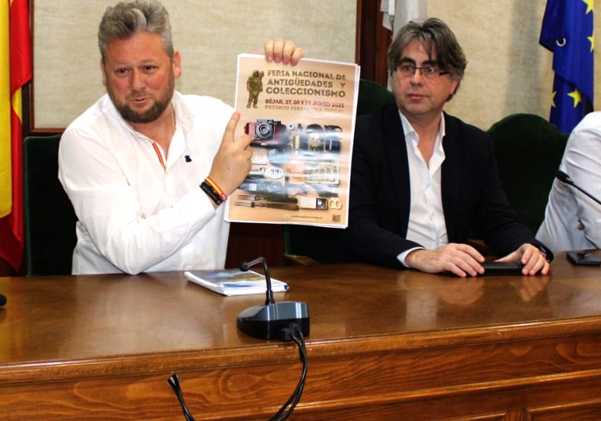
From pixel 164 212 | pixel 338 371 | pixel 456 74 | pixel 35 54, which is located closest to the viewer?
pixel 338 371

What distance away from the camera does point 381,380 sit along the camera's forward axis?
60.8 inches

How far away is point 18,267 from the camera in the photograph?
3198 millimetres

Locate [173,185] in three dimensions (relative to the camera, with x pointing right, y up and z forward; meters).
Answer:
(-0.39, 0.08, 2.49)

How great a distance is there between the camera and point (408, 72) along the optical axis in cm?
273

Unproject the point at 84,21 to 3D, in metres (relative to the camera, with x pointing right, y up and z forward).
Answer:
(-0.94, 0.82, 3.43)

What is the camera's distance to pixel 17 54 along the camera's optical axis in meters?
3.14

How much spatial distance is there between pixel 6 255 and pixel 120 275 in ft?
4.16

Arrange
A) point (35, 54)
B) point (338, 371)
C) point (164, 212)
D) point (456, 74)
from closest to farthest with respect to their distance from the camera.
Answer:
1. point (338, 371)
2. point (164, 212)
3. point (456, 74)
4. point (35, 54)

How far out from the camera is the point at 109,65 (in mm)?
2357

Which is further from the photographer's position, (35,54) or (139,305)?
(35,54)

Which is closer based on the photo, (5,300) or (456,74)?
(5,300)

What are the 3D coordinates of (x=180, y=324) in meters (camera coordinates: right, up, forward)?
(-0.23, -0.22, 1.56)

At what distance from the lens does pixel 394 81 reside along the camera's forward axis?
2775 mm

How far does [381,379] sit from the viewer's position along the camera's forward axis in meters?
1.54

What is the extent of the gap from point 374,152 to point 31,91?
1.58 m

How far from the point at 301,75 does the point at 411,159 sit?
66 centimetres

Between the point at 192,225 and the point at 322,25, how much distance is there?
1.96m

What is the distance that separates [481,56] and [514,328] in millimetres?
2943

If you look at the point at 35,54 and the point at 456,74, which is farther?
the point at 35,54

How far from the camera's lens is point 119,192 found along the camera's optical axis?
2.27 metres

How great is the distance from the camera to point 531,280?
2207mm

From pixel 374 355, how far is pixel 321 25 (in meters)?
2.60
